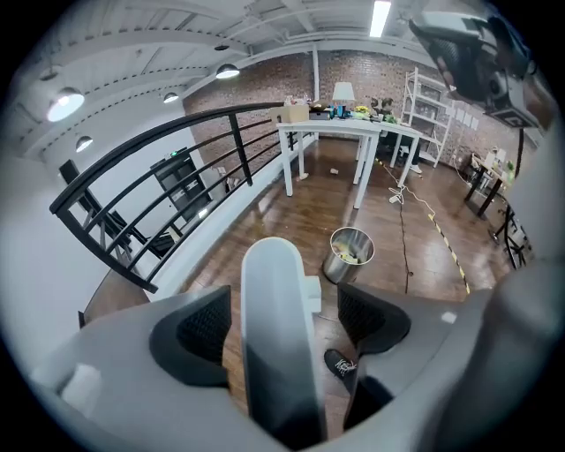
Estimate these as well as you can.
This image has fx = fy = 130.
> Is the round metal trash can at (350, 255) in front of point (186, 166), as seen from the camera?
Yep.
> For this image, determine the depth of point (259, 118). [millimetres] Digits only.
3566
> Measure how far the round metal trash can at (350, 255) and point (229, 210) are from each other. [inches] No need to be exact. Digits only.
45
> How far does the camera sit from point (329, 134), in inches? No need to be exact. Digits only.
132
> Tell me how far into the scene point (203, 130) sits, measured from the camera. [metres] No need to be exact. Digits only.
4.43
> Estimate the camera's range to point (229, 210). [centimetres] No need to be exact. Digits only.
129
